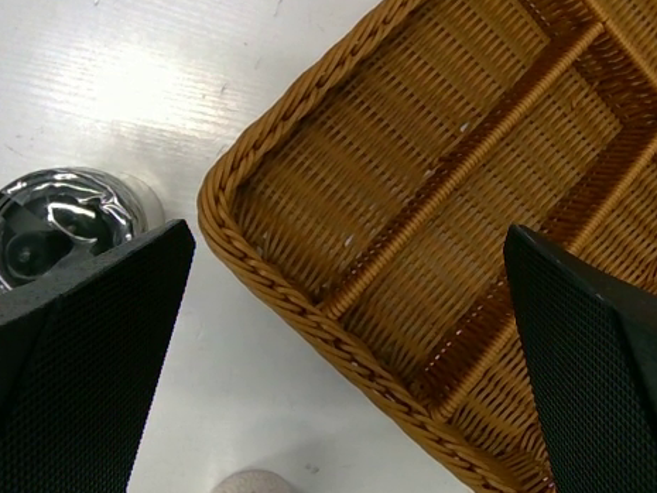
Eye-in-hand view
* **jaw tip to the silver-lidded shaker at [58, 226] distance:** 133 millimetres
